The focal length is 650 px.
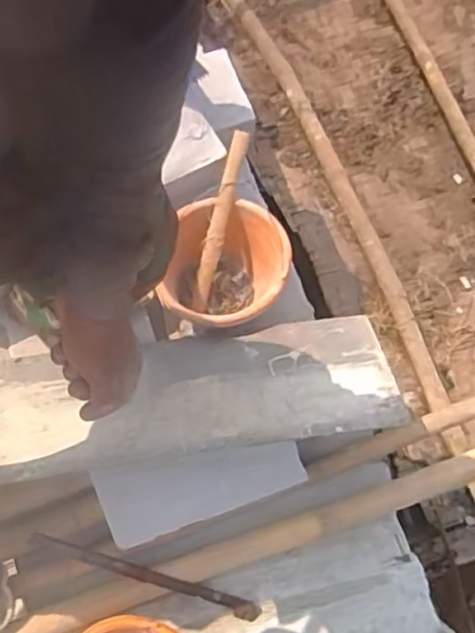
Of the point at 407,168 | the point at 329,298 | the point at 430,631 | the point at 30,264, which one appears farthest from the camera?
the point at 407,168

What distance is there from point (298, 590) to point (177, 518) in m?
0.315

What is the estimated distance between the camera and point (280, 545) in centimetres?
117.9

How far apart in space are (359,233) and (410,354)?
0.384 m

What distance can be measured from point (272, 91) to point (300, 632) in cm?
164.4

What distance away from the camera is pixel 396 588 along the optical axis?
1230 mm

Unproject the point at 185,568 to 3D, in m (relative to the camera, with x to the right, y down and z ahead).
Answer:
(-0.099, 0.468, 1.164)

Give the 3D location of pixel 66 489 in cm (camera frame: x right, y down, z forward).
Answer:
(-32.8, 33.2, 118.7)

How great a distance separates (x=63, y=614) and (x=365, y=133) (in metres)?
1.747

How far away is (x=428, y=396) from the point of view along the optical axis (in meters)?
1.818

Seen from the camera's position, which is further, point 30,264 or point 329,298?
point 329,298

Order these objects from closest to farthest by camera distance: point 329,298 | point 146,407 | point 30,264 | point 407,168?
point 30,264
point 146,407
point 329,298
point 407,168

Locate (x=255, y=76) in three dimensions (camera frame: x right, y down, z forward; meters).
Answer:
(0.044, -0.773, 2.208)

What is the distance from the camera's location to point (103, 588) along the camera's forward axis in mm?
1138

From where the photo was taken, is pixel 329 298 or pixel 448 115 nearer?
pixel 329 298

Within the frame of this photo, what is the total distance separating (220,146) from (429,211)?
1.088 metres

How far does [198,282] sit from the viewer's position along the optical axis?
134.8 cm

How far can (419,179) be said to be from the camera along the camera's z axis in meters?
2.196

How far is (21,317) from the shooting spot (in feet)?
3.946

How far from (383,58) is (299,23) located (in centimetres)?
31.2

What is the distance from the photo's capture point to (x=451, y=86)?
2296mm

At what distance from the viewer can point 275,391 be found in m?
1.121
